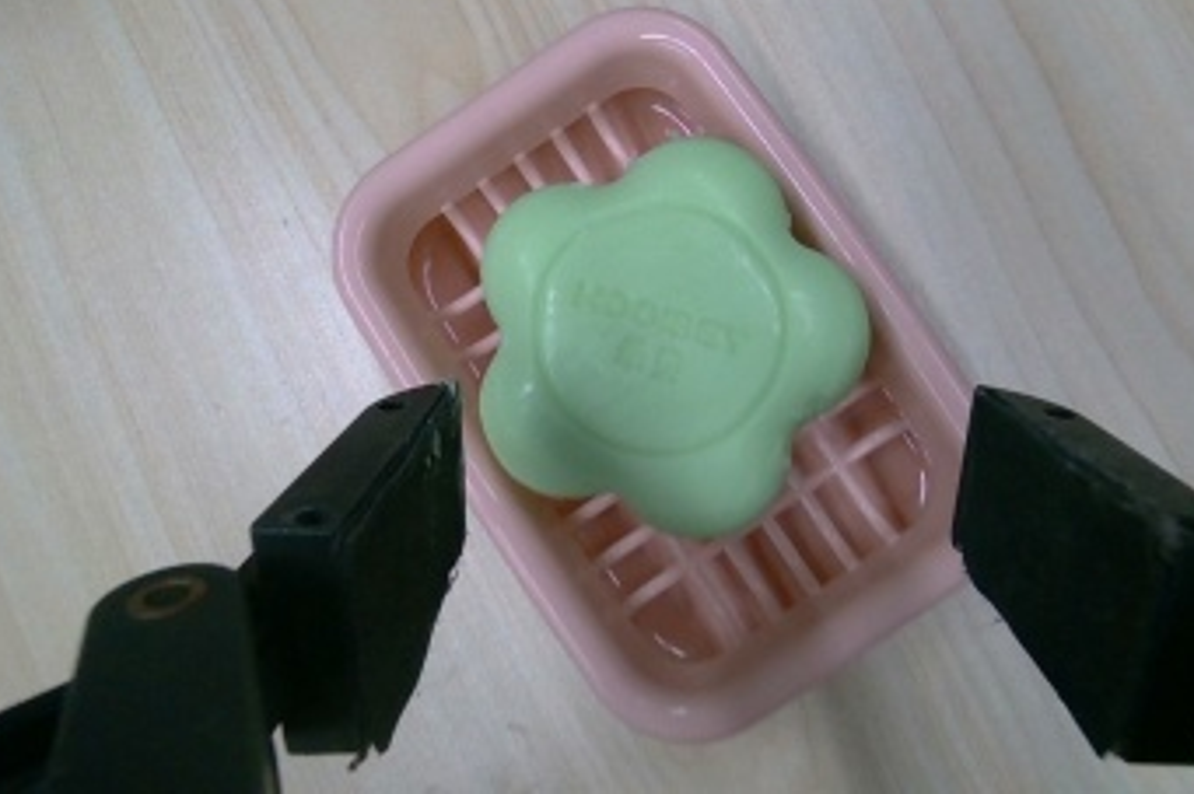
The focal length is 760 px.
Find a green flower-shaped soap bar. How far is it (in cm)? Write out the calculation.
Pixel: (684, 327)
Edges: (670, 529), (679, 141)
Size in the image = sqrt((679 - 670)^2 + (529 - 141)^2) = 388 px
True size: about 6.2 cm
Depth = focal length * true size / size in the image = 760 * 6.2 / 388 = 12.1 cm
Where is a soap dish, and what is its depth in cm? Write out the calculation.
Pixel: (705, 627)
Edges: (481, 98), (857, 651)
Size in the image = sqrt((857 - 481)^2 + (651 - 98)^2) = 669 px
True size: about 11.9 cm
Depth = focal length * true size / size in the image = 760 * 11.9 / 669 = 13.5 cm
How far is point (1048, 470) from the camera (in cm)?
7.9
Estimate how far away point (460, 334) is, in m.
0.147
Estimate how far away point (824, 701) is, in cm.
16.1
